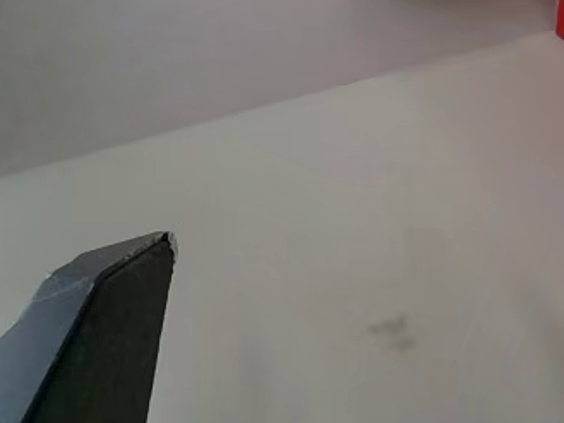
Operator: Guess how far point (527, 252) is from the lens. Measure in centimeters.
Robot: 17.0 centimeters
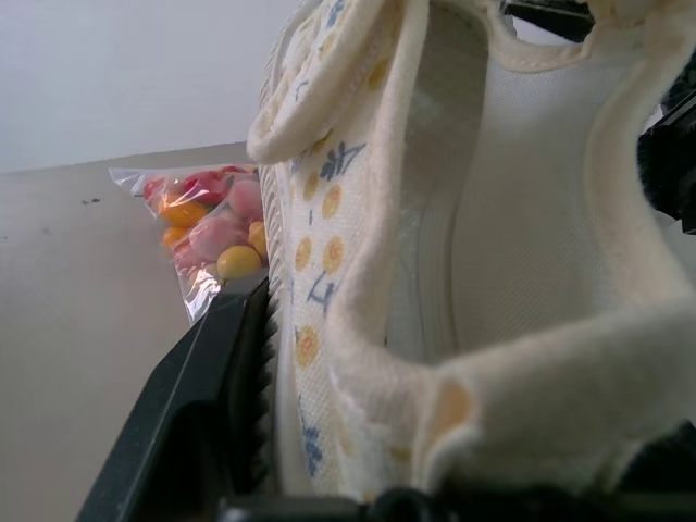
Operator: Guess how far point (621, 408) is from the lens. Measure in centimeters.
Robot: 5.4 centimeters
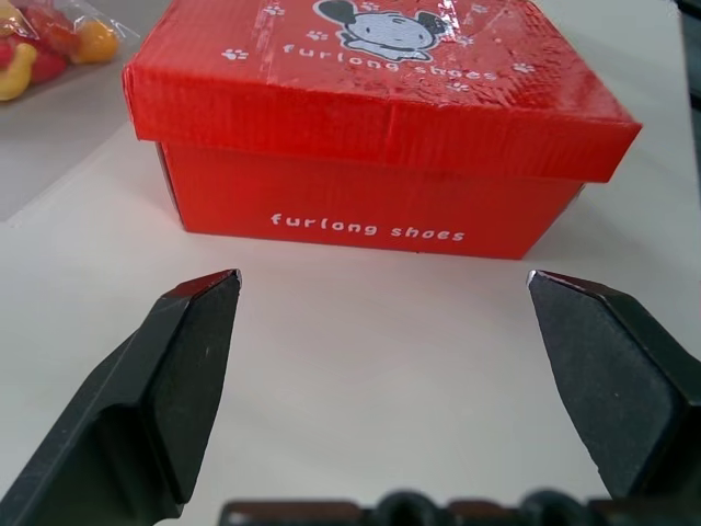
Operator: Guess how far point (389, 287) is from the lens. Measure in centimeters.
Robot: 21.9 centimeters
